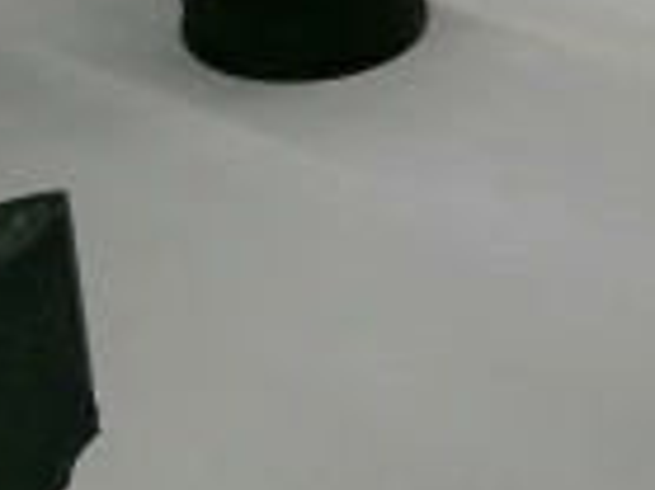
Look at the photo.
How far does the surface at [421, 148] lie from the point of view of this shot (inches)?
11.3

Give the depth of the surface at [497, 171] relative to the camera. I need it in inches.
10.8

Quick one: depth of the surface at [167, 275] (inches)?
10.0

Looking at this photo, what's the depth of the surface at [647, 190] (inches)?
10.4

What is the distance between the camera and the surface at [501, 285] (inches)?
9.5

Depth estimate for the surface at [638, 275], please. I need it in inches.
9.4

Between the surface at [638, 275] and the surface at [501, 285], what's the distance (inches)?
1.3

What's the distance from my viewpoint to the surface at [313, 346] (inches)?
9.1

